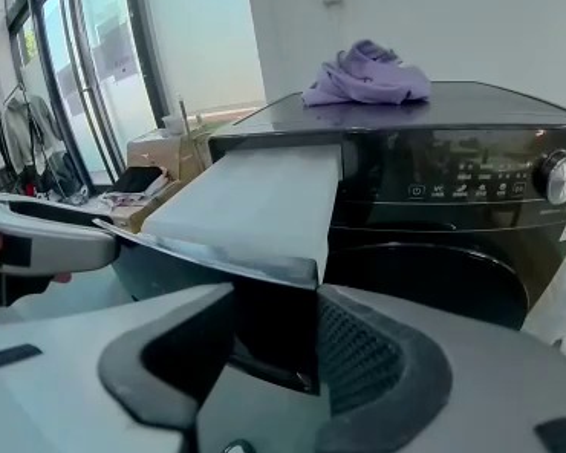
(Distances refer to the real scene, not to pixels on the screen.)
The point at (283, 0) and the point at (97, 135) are 211.5 centimetres apart.
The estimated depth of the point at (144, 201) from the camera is 98.1 centimetres.
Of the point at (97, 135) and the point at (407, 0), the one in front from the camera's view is the point at (407, 0).
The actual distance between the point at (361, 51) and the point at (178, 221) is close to 40.1 centimetres.
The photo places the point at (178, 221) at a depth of 17.0 centimetres.
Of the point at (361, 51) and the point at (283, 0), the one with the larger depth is the point at (283, 0).
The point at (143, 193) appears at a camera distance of 101.4 centimetres.
